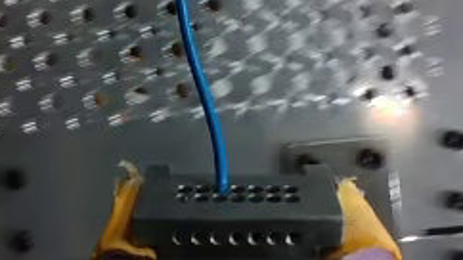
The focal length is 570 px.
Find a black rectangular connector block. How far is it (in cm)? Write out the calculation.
Location: (274, 218)
Opposite edges: (134, 212), (339, 212)
Span in pixels = 339 - 134 = 205 px
True span ≈ 4.0 cm
Distance = focal length * true span / span in pixels = 570 * 4.0 / 205 = 11.1 cm
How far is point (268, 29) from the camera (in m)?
0.27
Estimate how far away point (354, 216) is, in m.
0.12
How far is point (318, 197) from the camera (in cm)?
11.6
